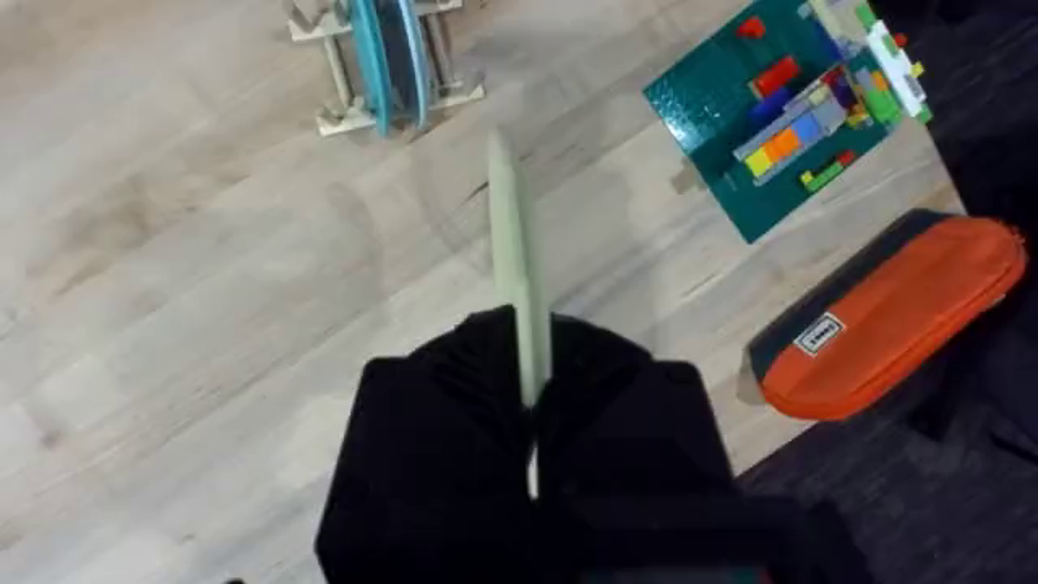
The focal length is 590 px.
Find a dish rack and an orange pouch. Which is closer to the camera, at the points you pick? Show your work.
Dish rack: at (381, 73), depth ≈ 34.7 cm
Orange pouch: at (892, 317), depth ≈ 45.4 cm
Comparison: 34.7 < 45.4
Closer: dish rack
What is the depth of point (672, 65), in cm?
47.8
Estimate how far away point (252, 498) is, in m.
0.49
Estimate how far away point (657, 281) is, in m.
0.50
